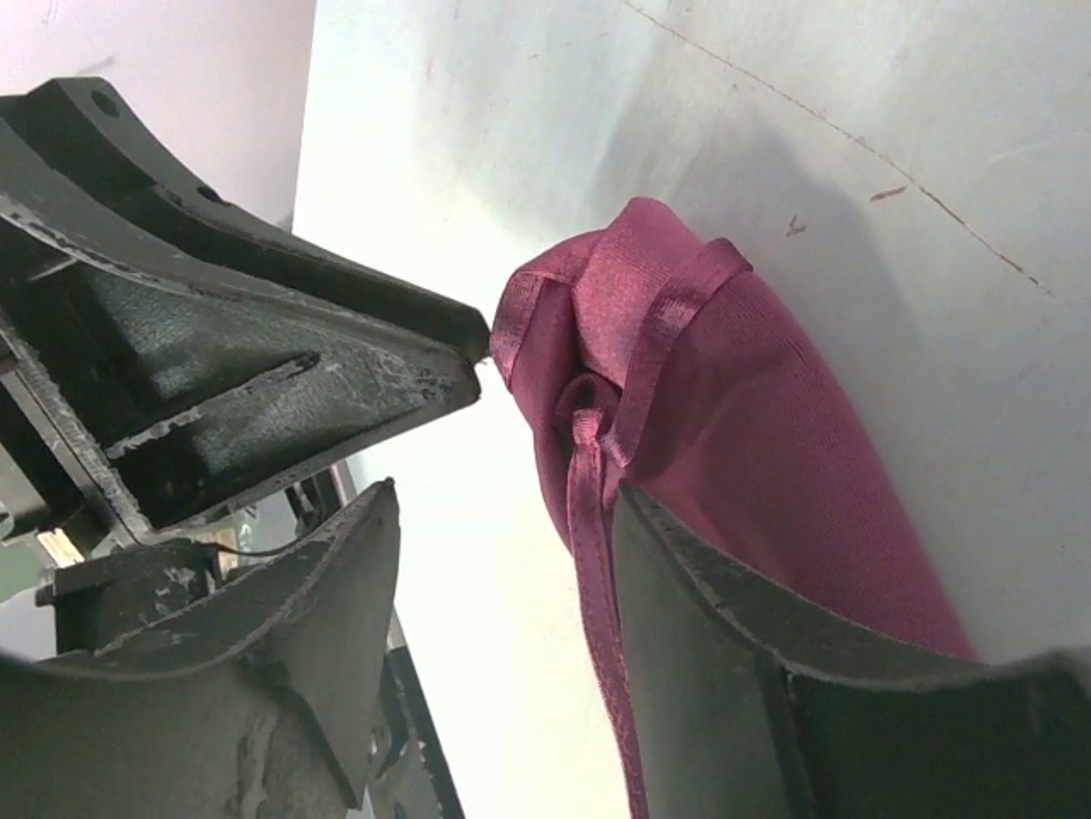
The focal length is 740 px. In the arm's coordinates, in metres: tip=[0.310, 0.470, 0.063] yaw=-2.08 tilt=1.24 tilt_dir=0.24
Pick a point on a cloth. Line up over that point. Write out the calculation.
Cloth: at (679, 396)
Where the gripper would land: (584, 483)
Error right in the image ~ 0.022 m
Error up in the image ~ 0.020 m
Image right, in the arm's axes = (cos(yaw), sin(yaw)) = (cos(-2.08), sin(-2.08)) = (-0.487, -0.873)
Image up, in the arm's axes = (-sin(yaw), cos(yaw)) = (0.873, -0.487)
Move = error right * image right + error up * image up = 0.022 * (-0.487, -0.873) + 0.020 * (0.873, -0.487) = (0.007, -0.029) m
Target = tip + move = (0.310, 0.470) + (0.007, -0.029) = (0.317, 0.441) m
Distance to move = sqrt(0.007**2 + (-0.029)**2) = 0.030 m
Lined up to begin with (within 0.02 m)? 0.030 >= 0.02, so no
